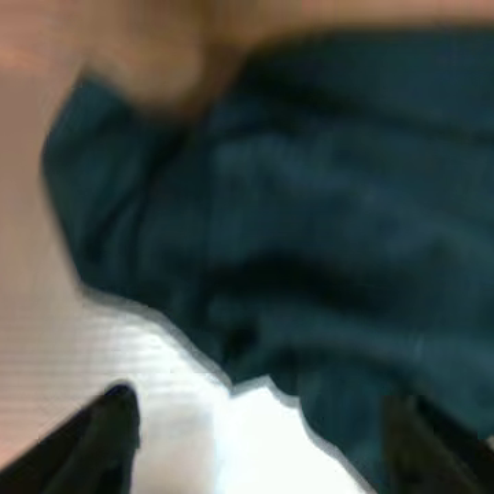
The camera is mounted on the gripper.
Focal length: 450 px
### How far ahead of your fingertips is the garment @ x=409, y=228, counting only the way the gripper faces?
Roughly 125 mm.

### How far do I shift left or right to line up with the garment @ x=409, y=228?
Just about 71 mm right.

